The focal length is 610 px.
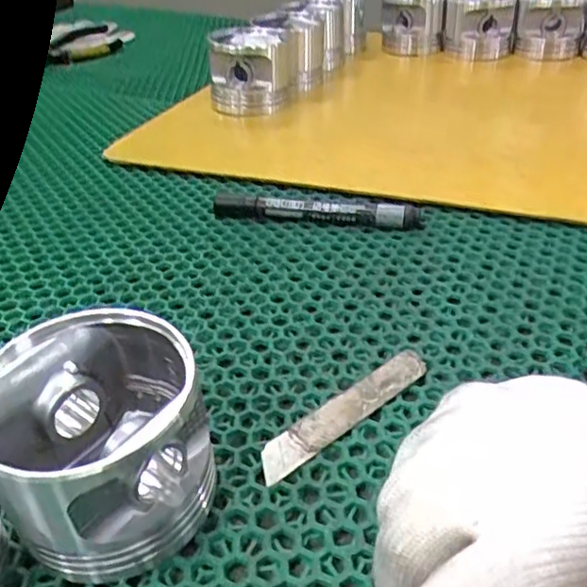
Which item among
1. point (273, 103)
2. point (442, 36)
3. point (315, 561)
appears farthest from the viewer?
point (442, 36)

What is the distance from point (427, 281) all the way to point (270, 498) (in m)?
0.17

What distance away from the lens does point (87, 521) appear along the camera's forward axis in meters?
0.20

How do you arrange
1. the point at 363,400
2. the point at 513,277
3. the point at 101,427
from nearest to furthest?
the point at 101,427, the point at 363,400, the point at 513,277

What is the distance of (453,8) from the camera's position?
703mm

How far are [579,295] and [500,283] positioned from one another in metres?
0.04

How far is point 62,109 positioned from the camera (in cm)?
62.5

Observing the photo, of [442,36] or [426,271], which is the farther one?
[442,36]

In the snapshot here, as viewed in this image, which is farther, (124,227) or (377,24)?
(377,24)

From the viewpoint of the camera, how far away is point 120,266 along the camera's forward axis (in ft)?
1.28

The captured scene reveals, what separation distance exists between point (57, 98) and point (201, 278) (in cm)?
39.3

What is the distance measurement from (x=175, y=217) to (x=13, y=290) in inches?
4.77

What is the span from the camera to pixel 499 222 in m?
0.41

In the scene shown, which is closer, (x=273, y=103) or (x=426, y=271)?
(x=426, y=271)

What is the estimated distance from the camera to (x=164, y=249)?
40.5 cm

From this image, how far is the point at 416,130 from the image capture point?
0.84m

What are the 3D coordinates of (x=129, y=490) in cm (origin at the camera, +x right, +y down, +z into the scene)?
(-5.7, 6.8, 21.1)

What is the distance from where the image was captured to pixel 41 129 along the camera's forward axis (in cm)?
57.7

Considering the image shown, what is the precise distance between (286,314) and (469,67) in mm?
500

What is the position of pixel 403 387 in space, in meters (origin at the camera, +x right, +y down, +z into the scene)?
(0.054, 0.046, 0.299)

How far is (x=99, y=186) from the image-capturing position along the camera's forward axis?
0.49 metres

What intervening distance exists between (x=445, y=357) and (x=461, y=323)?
0.096 ft

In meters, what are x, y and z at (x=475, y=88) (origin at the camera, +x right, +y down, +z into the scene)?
(0.217, -0.245, 0.726)
